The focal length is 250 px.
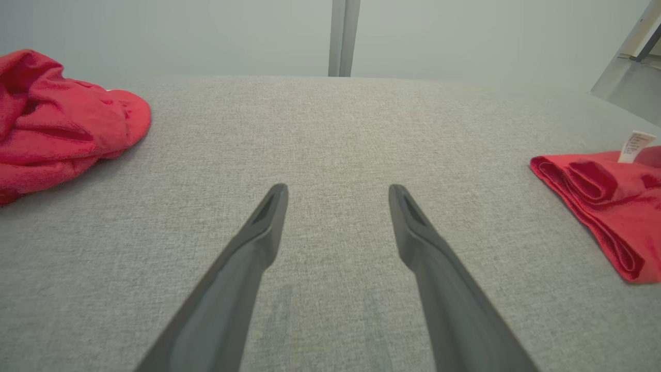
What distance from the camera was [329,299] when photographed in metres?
0.142

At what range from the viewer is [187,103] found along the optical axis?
0.285 meters

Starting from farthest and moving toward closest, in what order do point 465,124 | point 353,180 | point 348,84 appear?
point 348,84 → point 465,124 → point 353,180

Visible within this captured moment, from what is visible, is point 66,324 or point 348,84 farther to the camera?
point 348,84

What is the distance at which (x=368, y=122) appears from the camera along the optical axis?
27.6 centimetres

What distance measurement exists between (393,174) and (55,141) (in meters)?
0.248

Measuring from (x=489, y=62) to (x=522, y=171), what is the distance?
0.725 meters

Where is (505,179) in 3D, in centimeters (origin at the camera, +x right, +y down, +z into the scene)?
(15.8, 0.2, 22.3)

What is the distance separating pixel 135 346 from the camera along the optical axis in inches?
4.66

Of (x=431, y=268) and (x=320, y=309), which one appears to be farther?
(x=320, y=309)

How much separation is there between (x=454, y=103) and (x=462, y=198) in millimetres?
190

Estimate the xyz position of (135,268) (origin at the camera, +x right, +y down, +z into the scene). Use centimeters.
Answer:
(-11.4, 5.3, 14.3)

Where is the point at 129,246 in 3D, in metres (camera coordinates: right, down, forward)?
(-0.124, 0.043, 0.152)

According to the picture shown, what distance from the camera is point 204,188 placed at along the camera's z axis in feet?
0.620

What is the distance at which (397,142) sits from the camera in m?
0.251

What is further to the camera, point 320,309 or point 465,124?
point 465,124

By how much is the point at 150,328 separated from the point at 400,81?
417mm

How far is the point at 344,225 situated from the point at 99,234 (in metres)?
0.159

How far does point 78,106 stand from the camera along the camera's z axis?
6.79 inches

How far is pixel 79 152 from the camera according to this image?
167 mm

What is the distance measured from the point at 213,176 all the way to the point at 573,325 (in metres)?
0.262

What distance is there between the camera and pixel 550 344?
0.137 metres

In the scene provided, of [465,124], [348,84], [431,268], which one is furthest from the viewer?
[348,84]
